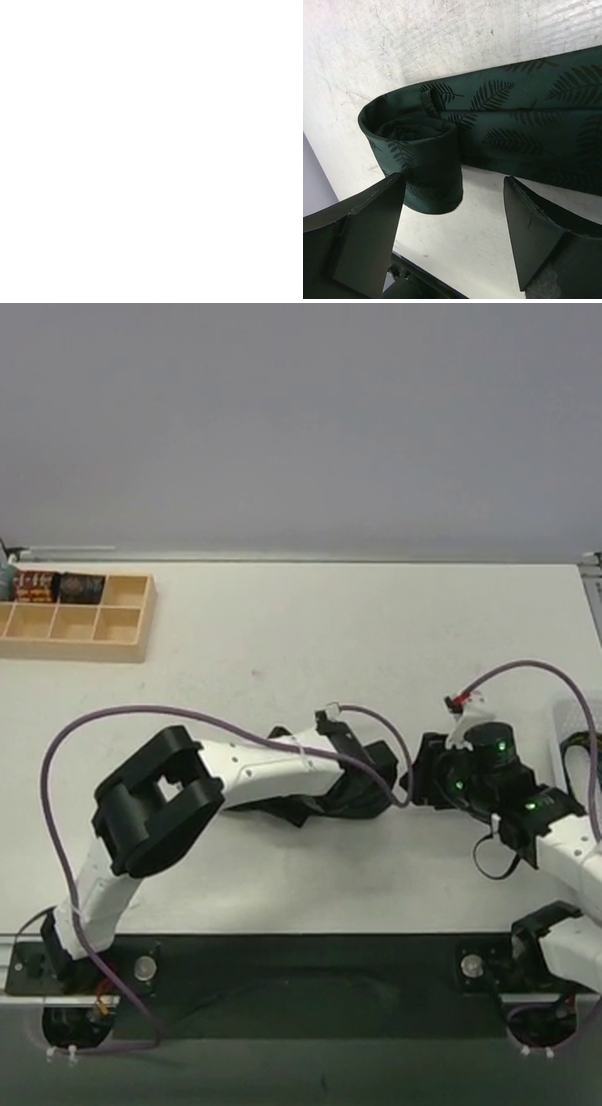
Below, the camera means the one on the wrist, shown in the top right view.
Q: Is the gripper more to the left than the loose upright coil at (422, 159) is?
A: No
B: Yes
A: A
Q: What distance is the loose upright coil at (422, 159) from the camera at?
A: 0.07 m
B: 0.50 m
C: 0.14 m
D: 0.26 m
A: C
